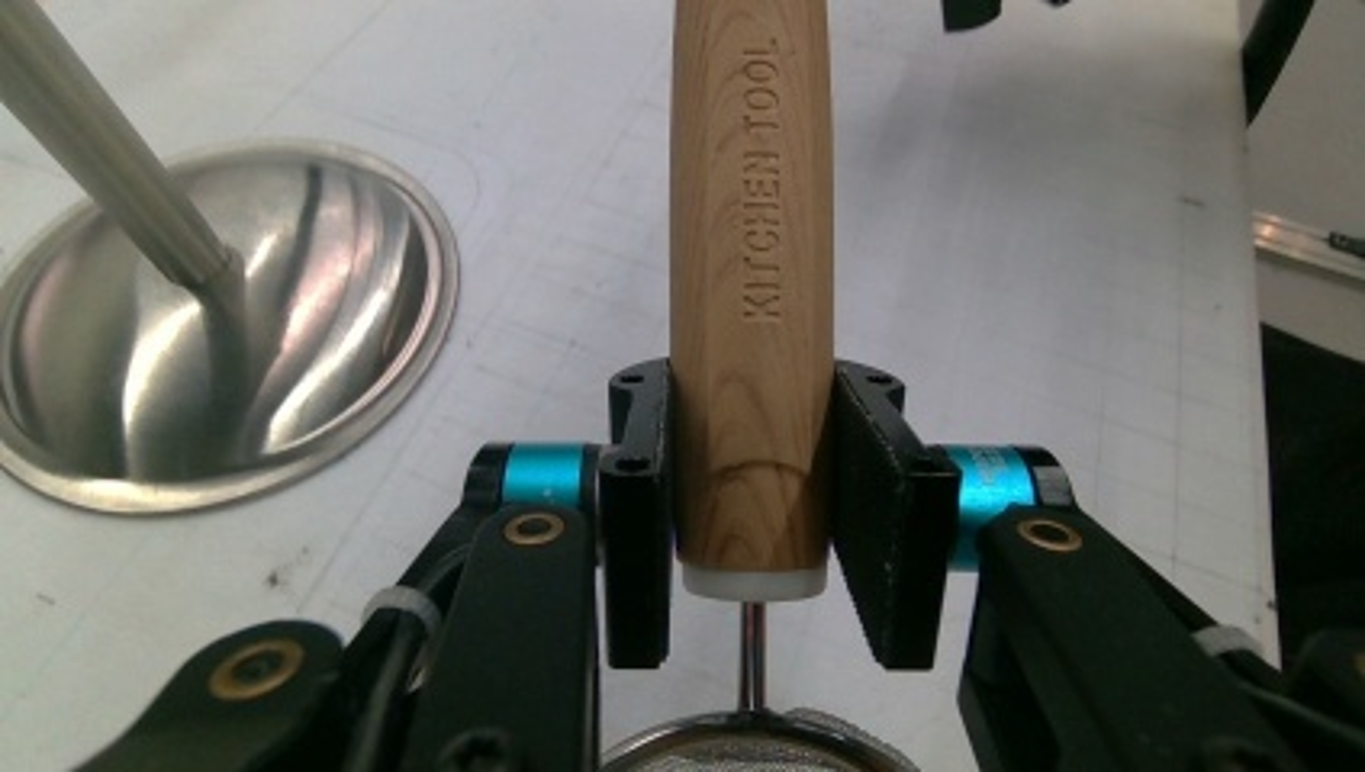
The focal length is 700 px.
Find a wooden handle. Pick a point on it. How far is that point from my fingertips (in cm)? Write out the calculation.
Where the fingertips would meet: pixel (742, 432), depth ~ 11.4 cm
Wooden handle: pixel (751, 281), depth ~ 8.3 cm
Ahead = object depth - fingertip depth = 8.3 - 11.4 = -3.1 cm
Right of the fingertips ~ -0.1 cm
Down from the fingertips ~ -2.0 cm
Distance = sqrt(ahead**2 + right**2 + down**2) = sqrt((-3.1)**2 + (-0.1)**2 + (-2.0)**2) = 3.7 cm
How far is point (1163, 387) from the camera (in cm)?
23.3
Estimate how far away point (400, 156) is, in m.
0.268
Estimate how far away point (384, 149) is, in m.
0.269
